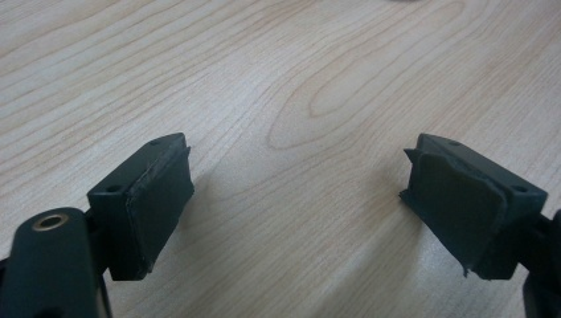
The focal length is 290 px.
From the lens, the spot at pixel (482, 179) is about 65 mm away.
The camera is separated from the spot at pixel (491, 66) by 127 mm.
The distance from the camera to the spot at pixel (189, 227) comes out to 97 mm.
The vector from the spot at pixel (301, 184) to the spot at pixel (82, 204) has a length of 77 mm.
The estimated depth of the spot at pixel (181, 125) from the camera is 113 mm.
In camera coordinates, the spot at pixel (301, 184) has a depth of 103 mm.
The spot at pixel (226, 145) appears at a camera distance of 110 mm.
